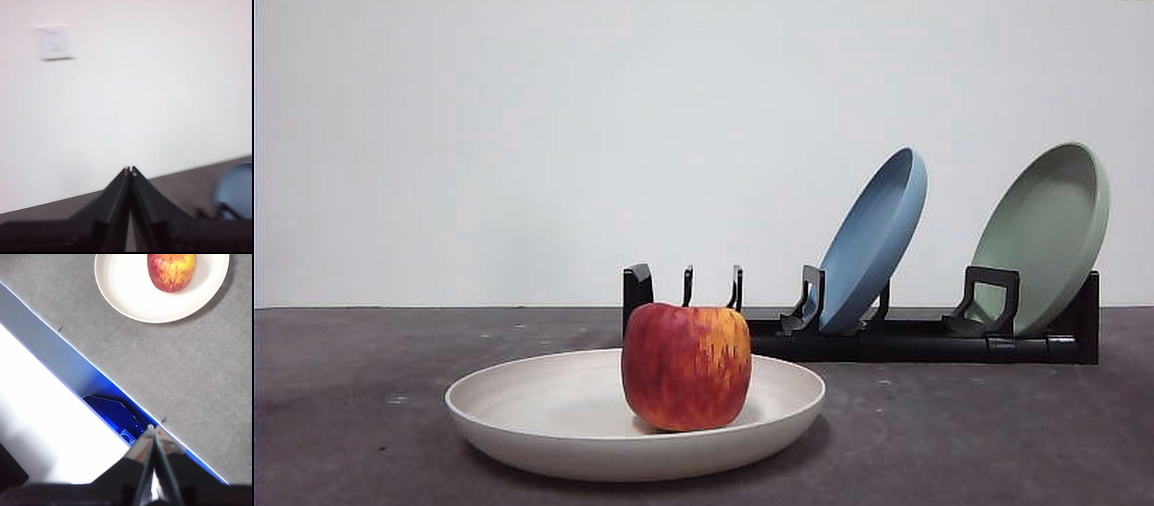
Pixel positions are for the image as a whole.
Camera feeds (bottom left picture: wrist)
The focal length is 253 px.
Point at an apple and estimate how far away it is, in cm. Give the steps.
Location: (172, 269)
Edge pixels: (148, 271), (194, 271)
Span in the image = 194 - 148 = 46 px
Physical span ≈ 6.3 cm
Distance = focal length × physical span / span in the image = 253 × 6.3 / 46 = 34.6 cm
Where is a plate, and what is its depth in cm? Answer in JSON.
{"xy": [133, 285], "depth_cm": 40.1}
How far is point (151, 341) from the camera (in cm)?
38.3
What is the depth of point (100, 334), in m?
0.394
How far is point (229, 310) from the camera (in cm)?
37.6
